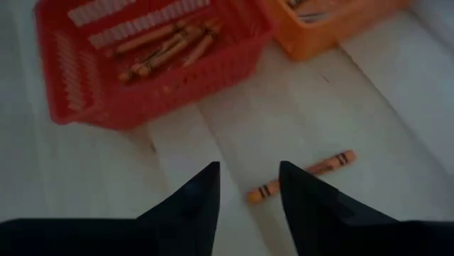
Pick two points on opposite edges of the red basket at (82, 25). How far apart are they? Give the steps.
Actual size ~ 14.6 cm
Edges: (43, 65), (255, 65)
Size in the image = 255 - 43 = 212 px
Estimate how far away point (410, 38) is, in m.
0.202
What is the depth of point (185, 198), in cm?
6.7
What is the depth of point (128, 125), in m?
0.183
